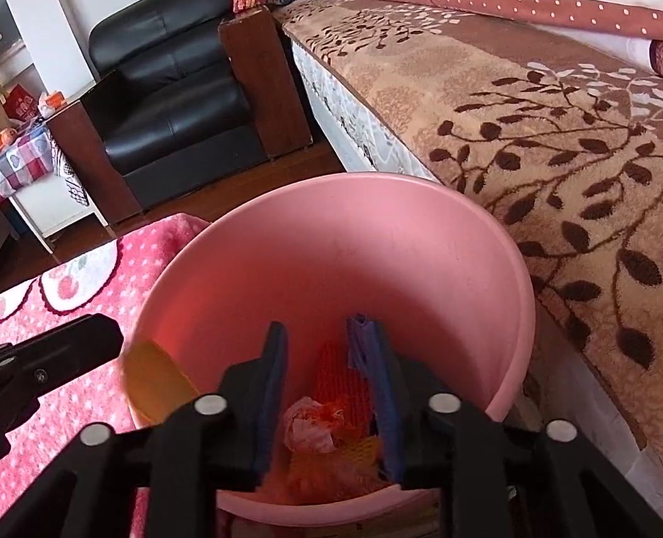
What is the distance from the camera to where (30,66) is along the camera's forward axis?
1415mm

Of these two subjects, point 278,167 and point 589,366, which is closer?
point 589,366

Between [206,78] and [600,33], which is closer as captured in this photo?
[600,33]

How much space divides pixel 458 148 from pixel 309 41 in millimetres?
623

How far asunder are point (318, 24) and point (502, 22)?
1.788 feet

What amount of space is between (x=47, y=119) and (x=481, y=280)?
4.892ft

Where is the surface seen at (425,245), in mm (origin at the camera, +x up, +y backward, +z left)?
(15, -259, -64)

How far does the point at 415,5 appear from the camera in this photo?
2.303 ft

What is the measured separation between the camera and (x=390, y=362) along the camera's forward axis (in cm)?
9.6

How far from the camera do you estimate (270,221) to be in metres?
0.278

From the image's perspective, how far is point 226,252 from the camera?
0.271 meters

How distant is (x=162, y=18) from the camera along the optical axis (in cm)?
132.9

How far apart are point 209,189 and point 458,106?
3.928 feet

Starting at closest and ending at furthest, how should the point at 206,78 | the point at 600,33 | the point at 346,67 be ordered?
the point at 600,33
the point at 346,67
the point at 206,78

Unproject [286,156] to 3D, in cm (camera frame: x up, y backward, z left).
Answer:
(41.1, -137.8, 16.4)

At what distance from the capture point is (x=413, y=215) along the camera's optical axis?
0.253 metres

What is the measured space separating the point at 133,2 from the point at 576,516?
2.115 m

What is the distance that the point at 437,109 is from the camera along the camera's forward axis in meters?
0.355

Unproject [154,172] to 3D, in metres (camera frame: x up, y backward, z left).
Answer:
(0.342, -1.277, 0.644)

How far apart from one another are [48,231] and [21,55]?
3.423 ft

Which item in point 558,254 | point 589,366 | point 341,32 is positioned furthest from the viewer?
point 341,32

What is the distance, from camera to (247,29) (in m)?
1.046

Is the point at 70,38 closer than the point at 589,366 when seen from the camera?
No
